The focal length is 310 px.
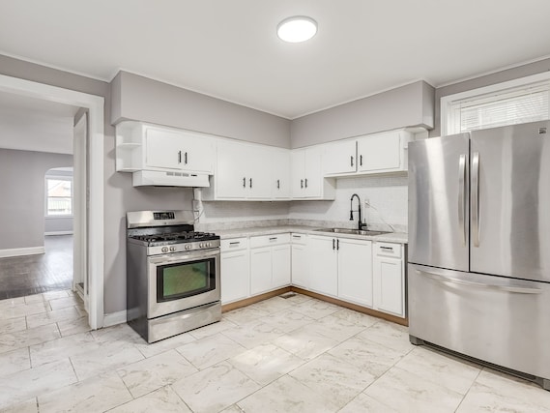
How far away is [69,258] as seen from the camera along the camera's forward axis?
6976 millimetres

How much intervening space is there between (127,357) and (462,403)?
2.55 meters

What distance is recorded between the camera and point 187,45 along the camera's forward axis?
8.62 feet

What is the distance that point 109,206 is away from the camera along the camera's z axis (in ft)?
10.7

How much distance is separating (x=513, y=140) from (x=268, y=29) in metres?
2.03

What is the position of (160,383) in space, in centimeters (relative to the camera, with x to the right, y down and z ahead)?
(-84, 130, 224)

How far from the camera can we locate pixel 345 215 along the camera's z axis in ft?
14.8

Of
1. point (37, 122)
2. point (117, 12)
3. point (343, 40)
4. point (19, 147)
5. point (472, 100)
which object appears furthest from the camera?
point (19, 147)

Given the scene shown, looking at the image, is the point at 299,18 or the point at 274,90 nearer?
the point at 299,18

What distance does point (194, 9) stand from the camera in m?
2.13

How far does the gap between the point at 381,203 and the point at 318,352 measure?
2.17 metres

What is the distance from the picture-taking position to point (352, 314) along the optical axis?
3673mm

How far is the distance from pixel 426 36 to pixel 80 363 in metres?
3.89

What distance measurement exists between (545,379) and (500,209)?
122 cm

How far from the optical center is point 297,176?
4.80m

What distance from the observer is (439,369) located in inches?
98.8

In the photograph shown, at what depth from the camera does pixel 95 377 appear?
7.53 feet

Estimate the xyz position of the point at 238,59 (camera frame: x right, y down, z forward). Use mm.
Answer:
(-348, -1380, 2900)

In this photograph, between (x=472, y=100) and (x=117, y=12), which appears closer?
(x=117, y=12)

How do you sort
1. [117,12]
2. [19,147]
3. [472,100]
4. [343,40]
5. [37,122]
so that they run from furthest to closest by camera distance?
[19,147] > [37,122] > [472,100] > [343,40] > [117,12]

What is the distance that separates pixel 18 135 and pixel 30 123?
137cm

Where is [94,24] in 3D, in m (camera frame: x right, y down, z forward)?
(-1.37, -1.38, 2.29)

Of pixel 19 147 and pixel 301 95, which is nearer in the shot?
pixel 301 95
